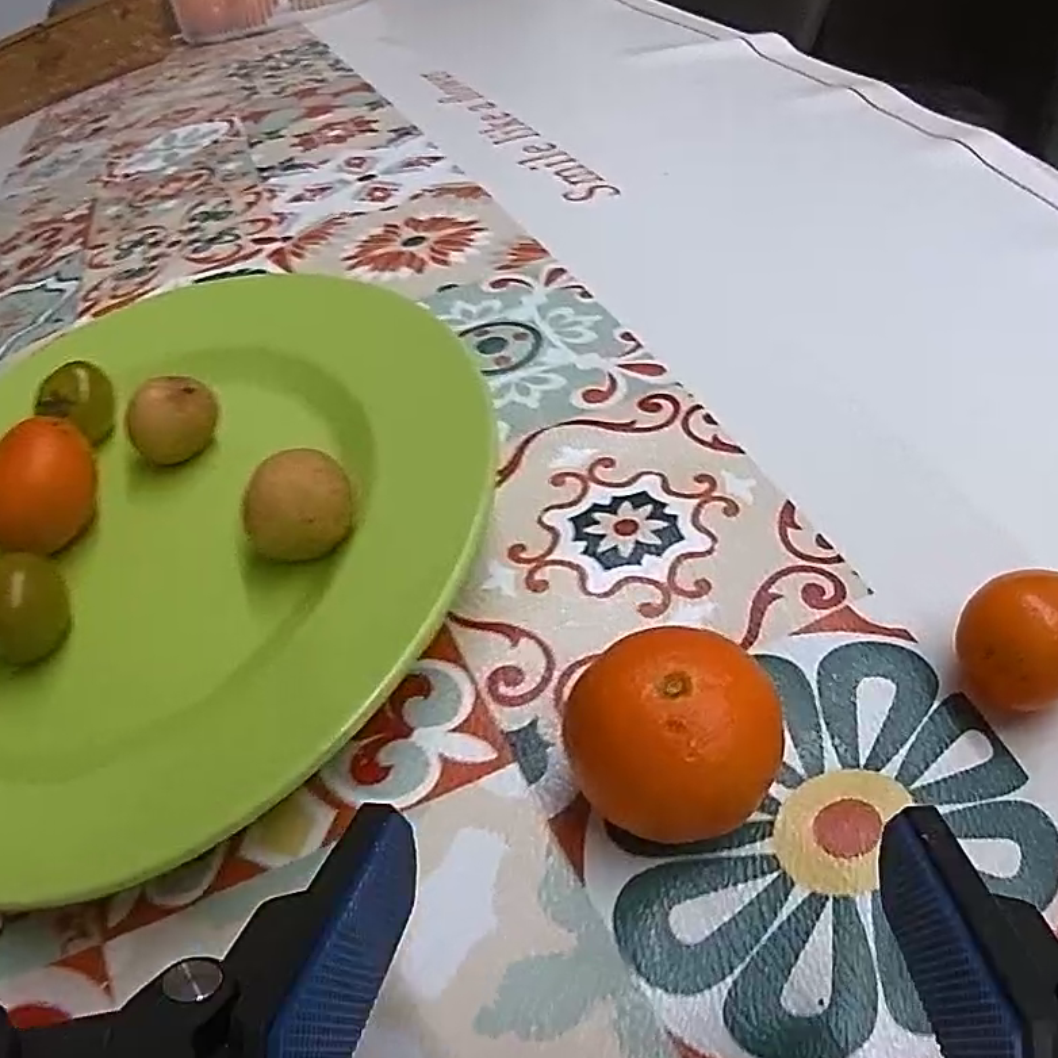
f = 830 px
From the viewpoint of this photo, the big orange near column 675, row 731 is 0.14m away.
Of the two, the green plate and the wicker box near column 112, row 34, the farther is the wicker box.
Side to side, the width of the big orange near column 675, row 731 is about 0.04m.
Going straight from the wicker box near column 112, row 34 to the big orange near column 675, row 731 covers 0.96m.
